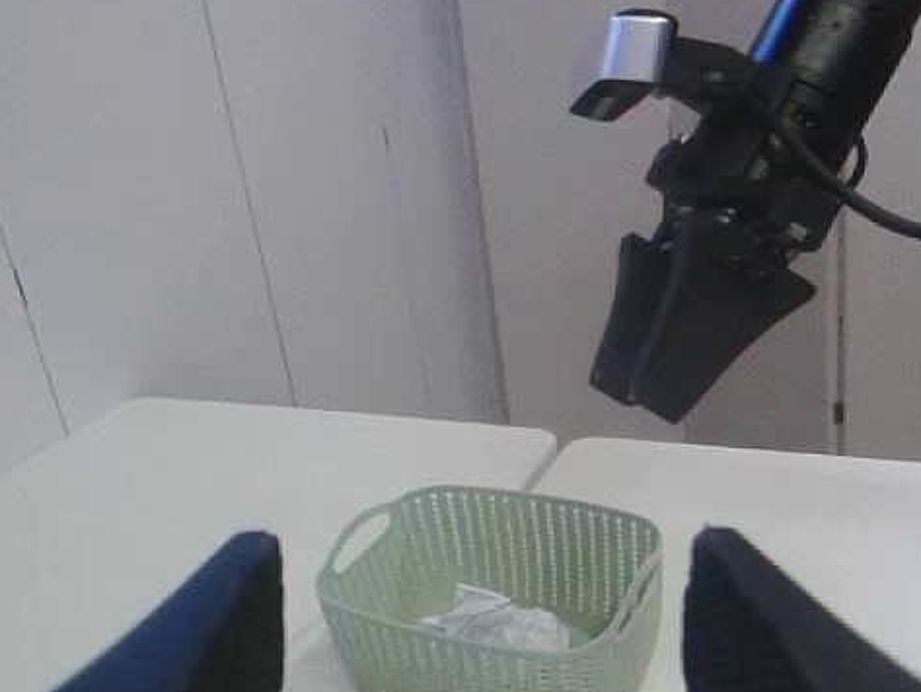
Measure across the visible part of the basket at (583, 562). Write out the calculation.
Actual size ~ 21.7 cm
Edge pixels: (317, 581), (653, 648)
Size in the image = sqrt((653 - 317)**2 + (648 - 581)**2) = 343 px
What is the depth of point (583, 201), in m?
1.986
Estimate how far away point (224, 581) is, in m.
0.101
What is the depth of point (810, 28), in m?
0.388
